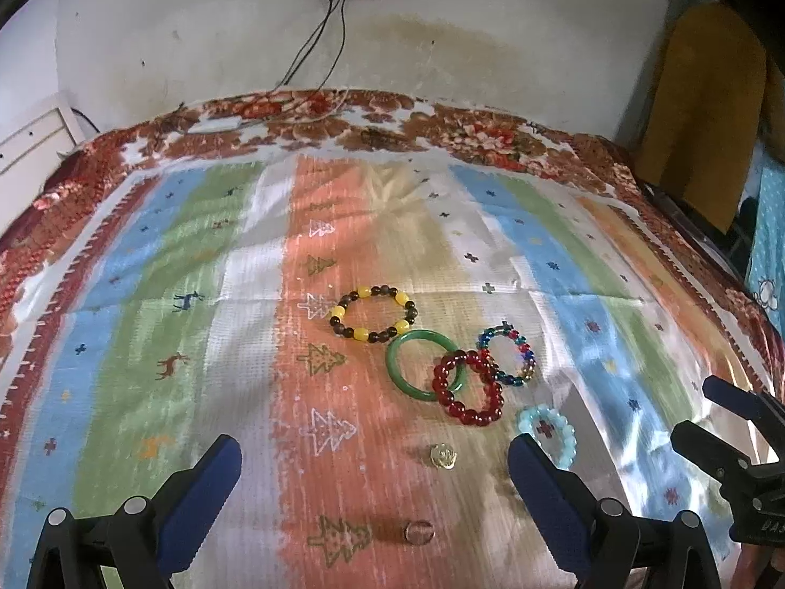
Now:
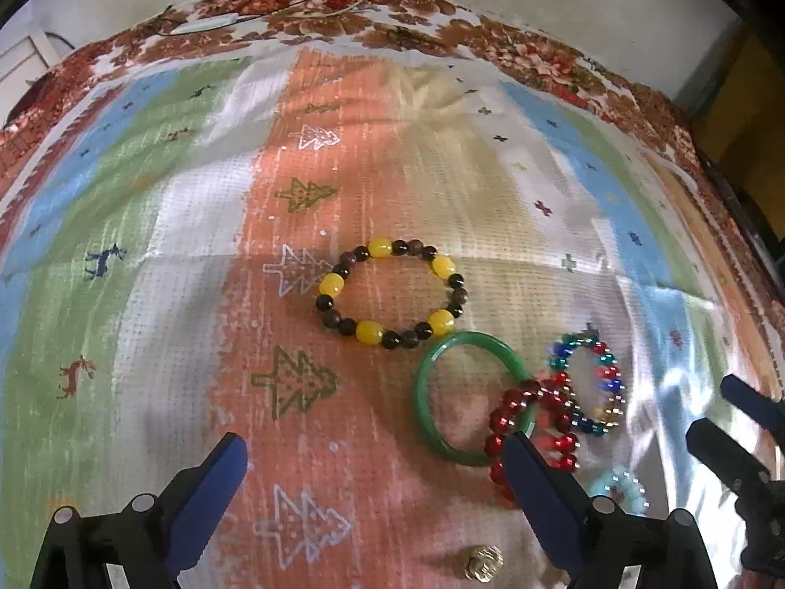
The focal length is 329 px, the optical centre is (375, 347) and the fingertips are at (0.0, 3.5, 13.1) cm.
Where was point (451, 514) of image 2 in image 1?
[418, 424]
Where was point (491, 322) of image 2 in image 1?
[434, 326]
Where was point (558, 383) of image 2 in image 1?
[482, 355]
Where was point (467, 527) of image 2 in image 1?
[429, 432]
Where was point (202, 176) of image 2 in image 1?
[251, 253]
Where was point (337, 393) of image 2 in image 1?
[345, 363]
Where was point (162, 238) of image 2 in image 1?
[229, 289]
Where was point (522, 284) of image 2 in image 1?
[453, 303]
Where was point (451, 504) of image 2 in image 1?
[417, 419]
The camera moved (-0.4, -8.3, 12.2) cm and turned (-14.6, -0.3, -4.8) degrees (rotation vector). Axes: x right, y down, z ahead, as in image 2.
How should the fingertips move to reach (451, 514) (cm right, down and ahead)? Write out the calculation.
In image 1: (418, 424)
Lens distortion: too large to triangulate
Estimated depth ≈ 14.1 cm
Right of the camera ≈ 3.7 cm
Down from the camera ≈ 8.0 cm
Offset = (right, down, depth) - fingertips = (3.7, 8.0, 14.1) - (0.0, 3.5, 13.1) = (3.7, 4.5, 1.0) cm
Between the fingers? no
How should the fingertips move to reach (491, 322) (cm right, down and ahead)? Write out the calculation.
In image 1: (434, 326)
Lens distortion: small
Corrected for the turn = (434, 326) rotated by (14.6, 0.3, 4.8) degrees = (444, 244)
Parallax in y = 244 - 322 = -78 px
Pixels from centre = 244 - 347 = -103 px
Depth = (focal length × move down - pixels from centre × move ahead) / parallax = (329 × (-8.3) - (-103) × 12.2) / (-78) = (-2730.7 - (-1256.6)) / (-78) = -1474.1 / (-78) = 18.9 cm
Right of the camera ≈ 7.0 cm
Down from the camera ≈ -1.5 cm
Offset = (right, down, depth) - fingertips = (7.0, -1.5, 18.9) - (0.0, 3.5, 13.1) = (7.0, -5.0, 5.8) cm
Between the fingers? no
